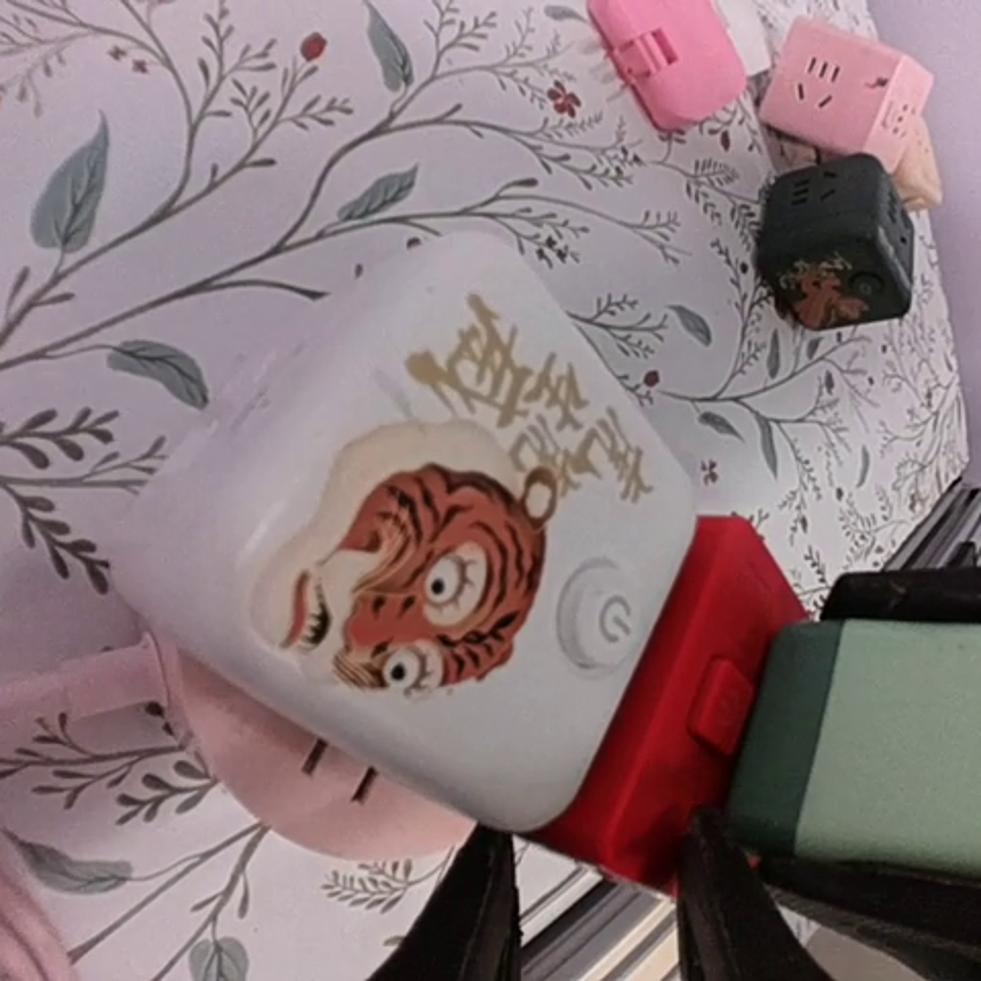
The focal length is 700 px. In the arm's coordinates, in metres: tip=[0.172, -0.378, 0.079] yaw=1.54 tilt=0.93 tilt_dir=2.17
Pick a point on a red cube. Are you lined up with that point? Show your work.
Red cube: at (665, 716)
Spot straight below the gripper: (599, 841)
Error right in the image ≈ 0.003 m
Error up in the image ≈ 0.021 m
Image right, in the arm's axes = (cos(yaw), sin(yaw)) = (cos(1.54), sin(1.54)) = (0.031, 1.000)
Image up, in the arm's axes = (-sin(yaw), cos(yaw)) = (-1.000, 0.031)
Move = error right · image right + error up · image up = 0.003 · (0.031, 1.000) + 0.021 · (-1.000, 0.031) = (-0.021, 0.004) m
New position = tip + move = (0.172, -0.378) + (-0.021, 0.004) = (0.151, -0.374) m
Distance to move = √((-0.021)² + 0.004²) = 0.021 m
Lined up (within 0.02 m)? 0.021 ≥ 0.02, so no
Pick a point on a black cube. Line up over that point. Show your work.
Black cube: at (832, 242)
Spot straight below the gripper: (599, 841)
Error right in the image ≈ 0.181 m
Error up in the image ≈ 0.161 m
Image right, in the arm's axes = (cos(yaw), sin(yaw)) = (cos(1.54), sin(1.54)) = (0.031, 1.000)
Image up, in the arm's axes = (-sin(yaw), cos(yaw)) = (-1.000, 0.031)
Move = error right · image right + error up · image up = 0.181 · (0.031, 1.000) + 0.161 · (-1.000, 0.031) = (-0.155, 0.186) m
New position = tip + move = (0.172, -0.378) + (-0.155, 0.186) = (0.017, -0.192) m
Distance to move = √((-0.155)² + 0.186²) = 0.242 m
Lined up before the move (within 0.02 m)? 0.242 ≥ 0.02, so no
